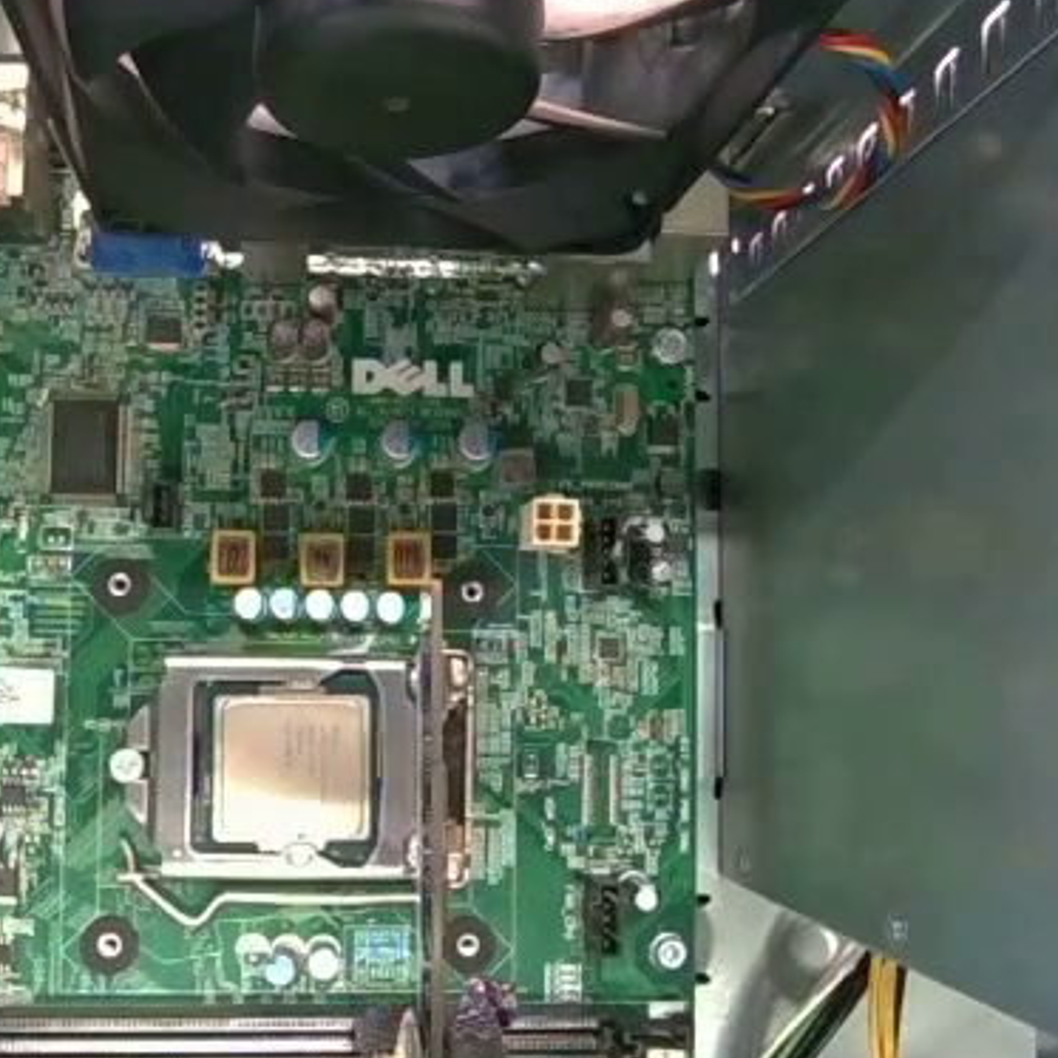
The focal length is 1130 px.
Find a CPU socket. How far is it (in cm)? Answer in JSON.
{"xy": [287, 758], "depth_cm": 23.2}
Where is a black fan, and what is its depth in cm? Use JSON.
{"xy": [262, 78], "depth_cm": 14.7}
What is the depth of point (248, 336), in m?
0.244
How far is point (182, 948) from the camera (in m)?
0.235
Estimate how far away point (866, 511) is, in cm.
19.3
